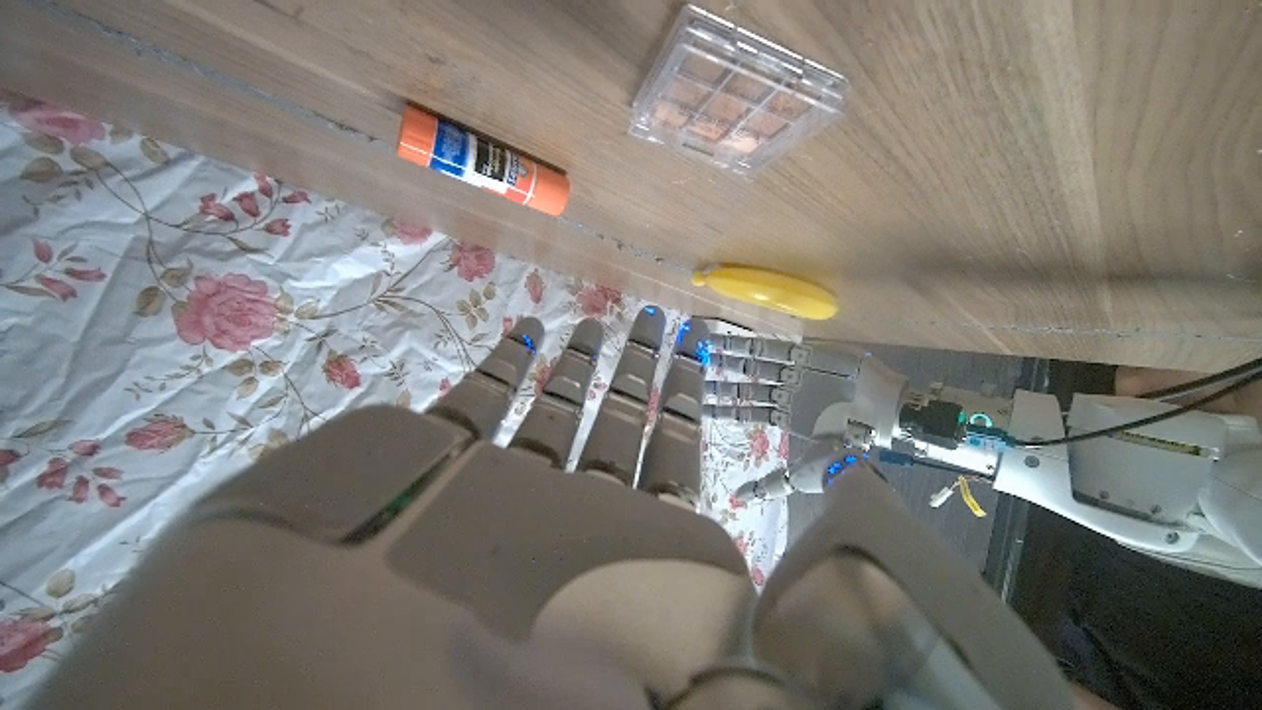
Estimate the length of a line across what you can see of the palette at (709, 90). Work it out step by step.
Actual span ≈ 7.6 cm
Edge pixels: (653, 64), (804, 136)
Span in pixels = √((804 - 653)² + (136 - 64)²) = 167 px
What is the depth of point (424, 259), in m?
0.60
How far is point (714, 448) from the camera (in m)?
1.00
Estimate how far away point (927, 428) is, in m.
0.33
